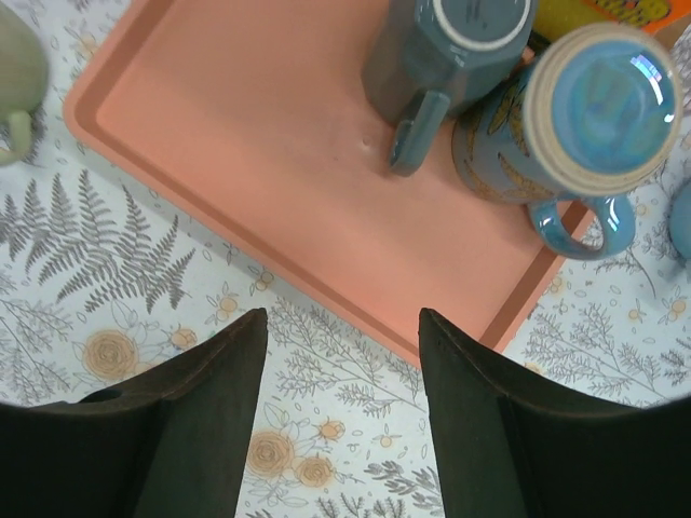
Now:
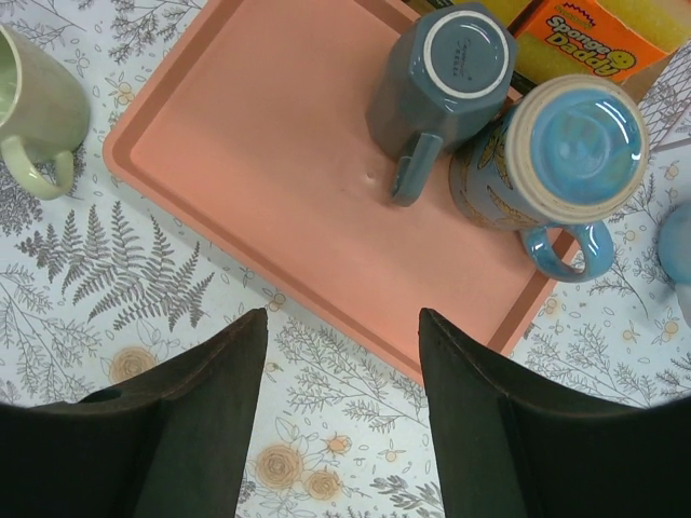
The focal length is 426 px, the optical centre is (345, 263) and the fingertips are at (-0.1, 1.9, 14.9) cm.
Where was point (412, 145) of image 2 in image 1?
[415, 107]
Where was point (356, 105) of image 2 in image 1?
[351, 61]
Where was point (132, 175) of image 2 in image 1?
[99, 140]
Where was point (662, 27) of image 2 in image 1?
out of view
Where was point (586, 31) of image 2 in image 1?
out of view
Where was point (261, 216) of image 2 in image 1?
[246, 187]
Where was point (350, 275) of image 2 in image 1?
[344, 252]
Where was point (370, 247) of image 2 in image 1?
[366, 222]
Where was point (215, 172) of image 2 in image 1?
[194, 137]
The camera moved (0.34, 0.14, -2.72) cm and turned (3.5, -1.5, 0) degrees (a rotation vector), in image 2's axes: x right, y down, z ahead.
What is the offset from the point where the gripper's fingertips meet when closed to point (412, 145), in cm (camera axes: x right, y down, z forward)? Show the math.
Same point in image 1: (415, 107)
Lens distortion: small
Corrected for the turn = (415, 107) rotated by (-3.5, 1.5, 0) degrees = (425, 135)
Shift in x = 425 - 412 = 13 px
Pixels from centre = 425 - 345 = 80 px
Depth = (focal length × move right - pixels from centre × move ahead) / shift = (426 × 0.34 - 80 × (-2.72)) / 13 = (144.84 - (-217.6)) / 13 = 362.44 / 13 = 27.9 cm
Right of the camera = (x - centre x) × depth / focal length = (412 - 345) × 27.9 / 426 = 4.4 cm
Down from the camera = (y - centre y) × depth / focal length = (145 - 263) × 27.9 / 426 = -7.7 cm
From the fingertips = (right, down, depth) - fingertips = (4.4, -7.7, 27.9) - (-0.1, 1.9, 14.9) = (4.5, -9.6, 13.0) cm
Would closing now pinch that exact spot? no
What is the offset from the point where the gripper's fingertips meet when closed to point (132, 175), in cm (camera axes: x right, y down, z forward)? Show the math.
Same point in image 1: (99, 140)
Lens distortion: small
Corrected for the turn = (99, 140) rotated by (-3.5, 1.5, 0) degrees = (117, 169)
Shift in x = 117 - 132 = -15 px
Pixels from centre = 117 - 345 = -228 px
Depth = (focal length × move right - pixels from centre × move ahead) / shift = (426 × 0.34 - (-228) × (-2.72)) / (-15) = (144.84 - 620.16) / (-15) = -475.32 / (-15) = 31.7 cm
Right of the camera ≈ -16.1 cm
Down from the camera ≈ -6.7 cm
From the fingertips = (right, down, depth) - fingertips = (-16.1, -6.7, 31.7) - (-0.1, 1.9, 14.9) = (-16.0, -8.6, 16.8) cm
Would closing now pinch that exact spot? no
